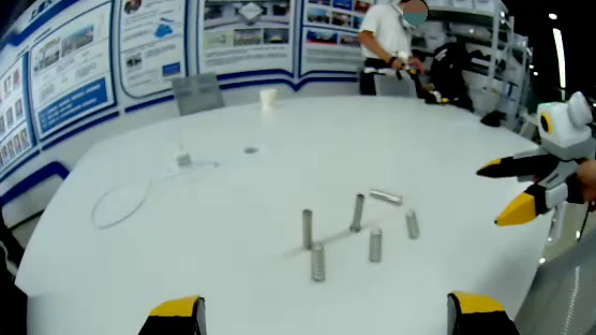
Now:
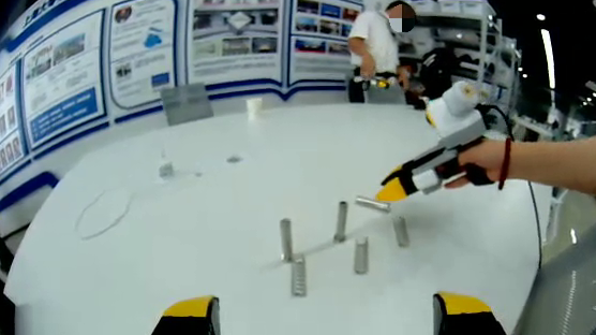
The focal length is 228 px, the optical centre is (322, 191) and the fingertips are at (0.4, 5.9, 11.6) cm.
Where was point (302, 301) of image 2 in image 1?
[319, 288]
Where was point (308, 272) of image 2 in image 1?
[326, 260]
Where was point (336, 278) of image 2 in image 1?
[352, 266]
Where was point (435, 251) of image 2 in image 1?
[445, 242]
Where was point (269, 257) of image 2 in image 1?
[288, 245]
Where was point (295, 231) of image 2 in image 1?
[315, 221]
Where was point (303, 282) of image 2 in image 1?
[322, 269]
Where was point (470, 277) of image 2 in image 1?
[475, 268]
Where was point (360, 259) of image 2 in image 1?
[374, 248]
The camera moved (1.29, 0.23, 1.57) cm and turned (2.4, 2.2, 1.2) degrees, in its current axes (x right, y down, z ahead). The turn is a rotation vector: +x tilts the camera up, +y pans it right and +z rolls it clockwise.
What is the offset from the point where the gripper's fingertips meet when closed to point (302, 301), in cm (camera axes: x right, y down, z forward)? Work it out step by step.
Match in image 1: (319, 288)
Lens distortion: too large to triangulate
Estimated depth ≈ 21.9 cm
Right of the camera ≈ -2.1 cm
Down from the camera ≈ 11.5 cm
From the fingertips = (right, down, depth) − fingertips = (-2.1, 11.5, 21.9) − (0.4, 5.9, 11.6) = (-2.5, 5.6, 10.3) cm
Between the fingers? no
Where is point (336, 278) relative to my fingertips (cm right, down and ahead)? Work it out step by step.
Match in image 1: (352, 266)
Lens distortion: small
Corrected for the turn = (352, 266) rotated by (-2.4, -2.2, -1.2) degrees = (345, 276)
Shift in x = 345 − 336 = 9 px, too small to triangulate
Estimated depth ≈ 24.7 cm
Right of the camera ≈ 1.6 cm
Down from the camera ≈ 10.0 cm
From the fingertips = (right, down, depth) − fingertips = (1.6, 10.0, 24.7) − (0.4, 5.9, 11.6) = (1.2, 4.1, 13.1) cm
Between the fingers? no
